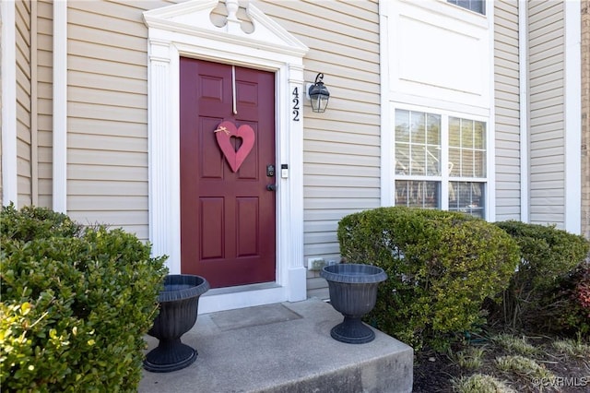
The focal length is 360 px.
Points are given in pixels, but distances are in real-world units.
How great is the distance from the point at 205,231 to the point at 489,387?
2297mm

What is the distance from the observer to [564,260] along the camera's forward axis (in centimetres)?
293

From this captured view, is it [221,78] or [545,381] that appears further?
[221,78]

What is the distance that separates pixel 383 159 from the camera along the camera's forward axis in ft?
12.7

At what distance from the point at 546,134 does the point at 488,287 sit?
3.58m

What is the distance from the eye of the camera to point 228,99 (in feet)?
10.2

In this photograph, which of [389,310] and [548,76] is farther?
[548,76]

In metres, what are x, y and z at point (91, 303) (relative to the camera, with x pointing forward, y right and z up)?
(1.18, -0.68, -0.36)

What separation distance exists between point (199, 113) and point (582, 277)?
3.63 metres

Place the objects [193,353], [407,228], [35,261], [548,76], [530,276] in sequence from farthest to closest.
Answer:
[548,76] → [530,276] → [407,228] → [193,353] → [35,261]

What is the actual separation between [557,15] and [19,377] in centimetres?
642

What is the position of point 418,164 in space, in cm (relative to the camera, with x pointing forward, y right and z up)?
(418, 146, 37)

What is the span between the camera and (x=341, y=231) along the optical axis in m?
3.18

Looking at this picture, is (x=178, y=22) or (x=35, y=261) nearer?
(x=35, y=261)

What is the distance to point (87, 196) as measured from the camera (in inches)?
104

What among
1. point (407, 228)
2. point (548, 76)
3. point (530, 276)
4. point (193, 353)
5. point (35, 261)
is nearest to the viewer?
point (35, 261)

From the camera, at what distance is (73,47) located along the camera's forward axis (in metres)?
2.57

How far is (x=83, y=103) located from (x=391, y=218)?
7.99 feet

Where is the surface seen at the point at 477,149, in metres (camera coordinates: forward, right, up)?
(4.64, 2.39, 0.61)

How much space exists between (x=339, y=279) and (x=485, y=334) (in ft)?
5.45

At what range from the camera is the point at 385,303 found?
2684 mm

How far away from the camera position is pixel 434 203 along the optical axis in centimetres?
430

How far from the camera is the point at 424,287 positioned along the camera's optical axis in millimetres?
2496
